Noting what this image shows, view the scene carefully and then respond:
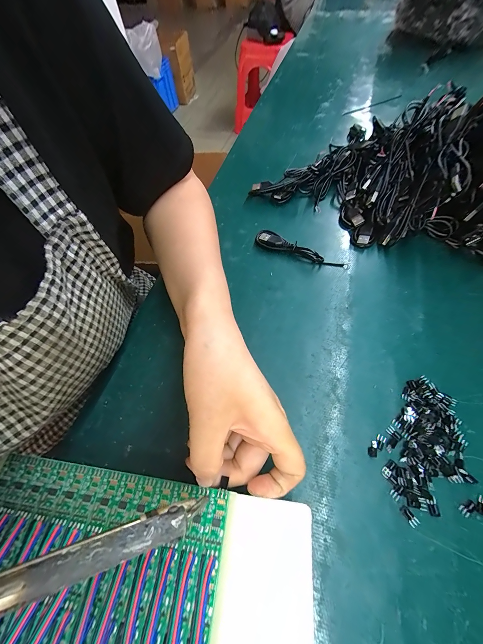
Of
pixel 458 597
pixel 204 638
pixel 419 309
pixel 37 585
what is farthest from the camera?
pixel 419 309

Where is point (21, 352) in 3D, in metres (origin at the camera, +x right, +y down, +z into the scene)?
(-0.121, 0.017, 0.138)

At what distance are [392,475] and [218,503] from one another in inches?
5.21

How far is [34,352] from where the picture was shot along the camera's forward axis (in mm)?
142

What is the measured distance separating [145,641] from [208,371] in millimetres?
140

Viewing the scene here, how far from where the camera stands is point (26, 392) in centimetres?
15.0

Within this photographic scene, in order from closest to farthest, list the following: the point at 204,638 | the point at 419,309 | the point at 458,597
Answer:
the point at 204,638 < the point at 458,597 < the point at 419,309

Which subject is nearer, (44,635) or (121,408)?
(44,635)

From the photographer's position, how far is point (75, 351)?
16.3 cm

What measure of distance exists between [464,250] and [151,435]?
1.283ft

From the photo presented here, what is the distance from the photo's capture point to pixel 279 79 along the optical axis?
1.852 ft

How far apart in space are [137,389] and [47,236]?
0.143 meters

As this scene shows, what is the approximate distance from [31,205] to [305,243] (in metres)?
0.254

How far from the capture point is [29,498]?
0.163 meters

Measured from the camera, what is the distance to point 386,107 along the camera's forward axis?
486 millimetres

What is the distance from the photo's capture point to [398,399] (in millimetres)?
217

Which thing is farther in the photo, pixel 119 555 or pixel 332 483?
pixel 332 483

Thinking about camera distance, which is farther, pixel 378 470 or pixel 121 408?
pixel 121 408

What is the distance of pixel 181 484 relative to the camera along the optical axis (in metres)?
0.164

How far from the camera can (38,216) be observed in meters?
0.136

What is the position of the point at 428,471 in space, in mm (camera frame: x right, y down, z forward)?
(140, 112, 187)

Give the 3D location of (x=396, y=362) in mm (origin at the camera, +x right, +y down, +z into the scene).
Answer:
(147, 38, 236)

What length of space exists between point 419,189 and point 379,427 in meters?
0.267
